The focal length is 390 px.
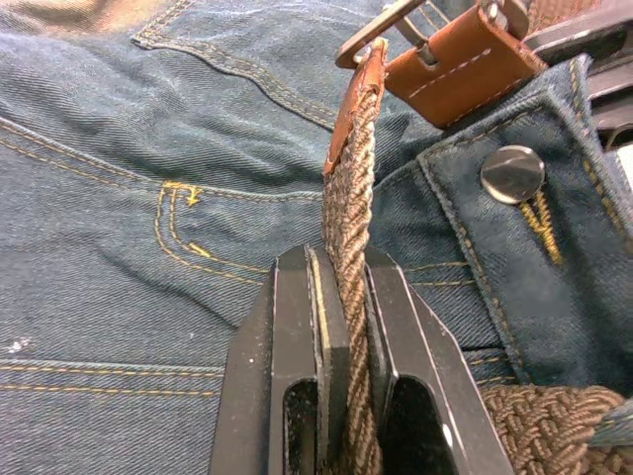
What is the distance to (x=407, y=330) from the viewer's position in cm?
6.4

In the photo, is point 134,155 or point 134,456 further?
point 134,155

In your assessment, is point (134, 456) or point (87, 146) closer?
point (134, 456)

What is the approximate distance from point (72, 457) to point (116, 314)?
0.046 metres

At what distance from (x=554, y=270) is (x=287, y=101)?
0.152m

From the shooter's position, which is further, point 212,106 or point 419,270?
point 212,106

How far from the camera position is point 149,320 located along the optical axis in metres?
0.142

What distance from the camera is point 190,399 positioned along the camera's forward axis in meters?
0.130

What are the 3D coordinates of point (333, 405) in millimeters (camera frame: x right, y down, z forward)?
(3, 27, 62)

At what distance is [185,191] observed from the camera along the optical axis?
0.167 meters

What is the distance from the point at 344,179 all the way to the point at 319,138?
0.118 m

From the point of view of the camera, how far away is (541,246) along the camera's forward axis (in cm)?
10.0

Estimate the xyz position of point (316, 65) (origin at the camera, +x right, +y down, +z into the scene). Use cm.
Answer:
(0.0, -9.6, 22.1)

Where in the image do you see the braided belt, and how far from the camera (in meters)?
[348,213], 0.074 meters

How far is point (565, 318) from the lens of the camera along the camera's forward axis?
0.097 m

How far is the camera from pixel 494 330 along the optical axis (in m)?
0.105

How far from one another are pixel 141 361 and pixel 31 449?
0.127 ft

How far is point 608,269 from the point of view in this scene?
89 mm
